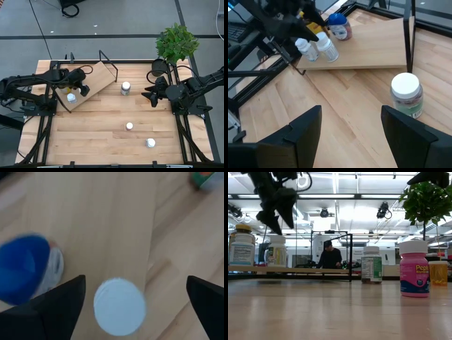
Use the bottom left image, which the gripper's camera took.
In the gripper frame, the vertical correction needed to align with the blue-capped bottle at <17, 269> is 0.004m up.
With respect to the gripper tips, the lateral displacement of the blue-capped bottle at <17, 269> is 0.099m to the left.
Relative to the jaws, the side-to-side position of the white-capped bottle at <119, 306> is 0.014m to the left.
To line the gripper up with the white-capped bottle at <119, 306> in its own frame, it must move 0.027m down.
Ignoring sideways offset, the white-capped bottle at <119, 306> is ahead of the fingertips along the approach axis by 0.008m.
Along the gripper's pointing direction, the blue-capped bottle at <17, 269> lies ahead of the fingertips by 0.016m.
